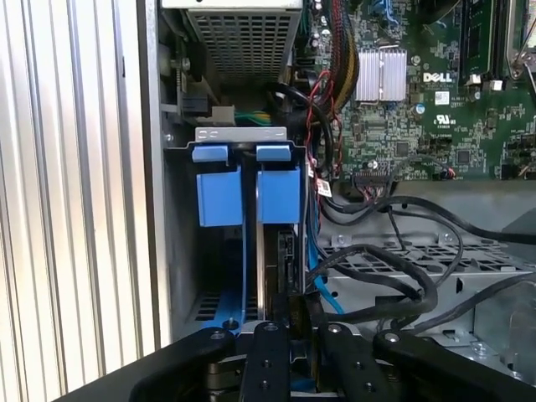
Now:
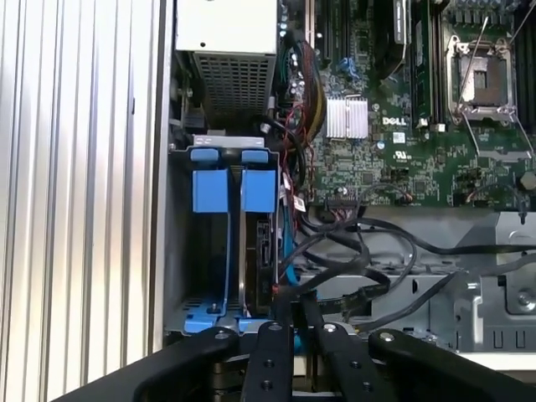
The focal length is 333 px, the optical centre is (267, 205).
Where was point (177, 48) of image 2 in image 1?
[163, 5]
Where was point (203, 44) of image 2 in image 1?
[199, 0]
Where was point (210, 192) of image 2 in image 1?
[220, 200]
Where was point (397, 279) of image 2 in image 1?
[439, 278]
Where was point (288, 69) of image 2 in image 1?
[309, 16]
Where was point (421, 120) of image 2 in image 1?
[473, 76]
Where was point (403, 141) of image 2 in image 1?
[447, 102]
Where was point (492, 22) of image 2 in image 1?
out of view
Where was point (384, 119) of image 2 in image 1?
[426, 75]
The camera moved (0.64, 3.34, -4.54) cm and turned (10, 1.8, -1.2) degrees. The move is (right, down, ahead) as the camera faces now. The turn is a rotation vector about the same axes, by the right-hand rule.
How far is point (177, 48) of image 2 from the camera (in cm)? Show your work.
Match in image 1: (163, 5)
Lens distortion: small
Corrected for the turn = (163, 5) rotated by (-10, -1.8, 1.2) degrees = (164, 74)
Disparity in y = 74 - 48 = 26 px
Pixels from centre = 74 - 205 = -131 px
Depth = (focal length * move down - pixels from centre * move ahead) / disparity = (333 * 3.34 - (-131) * (-4.54)) / 26 = (1112.22 - 594.74) / 26 = 517.48 / 26 = 19.9 cm
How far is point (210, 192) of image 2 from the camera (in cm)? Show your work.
Match in image 1: (220, 200)
Lens distortion: small
Corrected for the turn = (220, 200) rotated by (-10, -1.8, 1.2) degrees = (208, 258)
Disparity in y = 258 - 192 = 66 px
Pixels from centre = 258 - 205 = 53 px
Depth = (focal length * move down - pixels from centre * move ahead) / disparity = (333 * 3.34 - 53 * (-4.54)) / 66 = (1112.22 - (-240.62)) / 66 = 1352.84 / 66 = 20.5 cm
